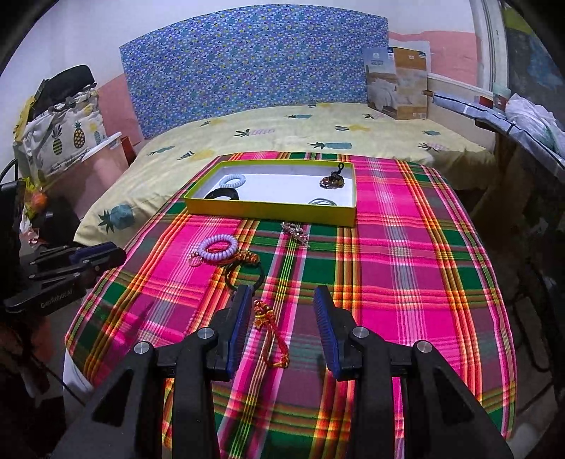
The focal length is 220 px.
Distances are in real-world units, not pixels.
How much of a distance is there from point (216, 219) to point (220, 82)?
1.328 m

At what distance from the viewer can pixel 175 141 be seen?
106.0 centimetres

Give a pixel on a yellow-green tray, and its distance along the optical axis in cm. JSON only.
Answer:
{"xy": [272, 211], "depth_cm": 31.0}

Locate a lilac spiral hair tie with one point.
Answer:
[218,247]

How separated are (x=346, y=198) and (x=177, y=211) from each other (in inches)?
11.91

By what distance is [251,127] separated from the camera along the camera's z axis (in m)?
1.053

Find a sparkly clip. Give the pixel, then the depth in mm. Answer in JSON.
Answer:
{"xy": [296, 231], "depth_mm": 291}

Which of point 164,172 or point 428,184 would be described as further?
point 164,172

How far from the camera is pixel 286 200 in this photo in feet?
1.164

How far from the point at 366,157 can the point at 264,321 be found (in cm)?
43.7

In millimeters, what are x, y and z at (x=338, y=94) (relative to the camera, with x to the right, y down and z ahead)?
(425, -1058, 1321)

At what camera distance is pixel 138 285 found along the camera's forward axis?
0.247m

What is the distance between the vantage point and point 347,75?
3.991ft

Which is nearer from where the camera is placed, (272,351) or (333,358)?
(333,358)

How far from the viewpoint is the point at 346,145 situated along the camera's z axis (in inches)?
28.98

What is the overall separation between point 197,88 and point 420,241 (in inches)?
60.64

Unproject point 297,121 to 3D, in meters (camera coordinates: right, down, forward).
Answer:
(0.092, -0.639, 1.078)

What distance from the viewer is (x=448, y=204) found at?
0.311 meters

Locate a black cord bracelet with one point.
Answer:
[245,274]

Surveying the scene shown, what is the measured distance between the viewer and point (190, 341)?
0.071 metres

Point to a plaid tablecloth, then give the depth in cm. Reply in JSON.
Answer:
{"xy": [406, 268], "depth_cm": 23.1}

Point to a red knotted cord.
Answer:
[270,334]

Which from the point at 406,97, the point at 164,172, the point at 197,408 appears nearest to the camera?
the point at 197,408
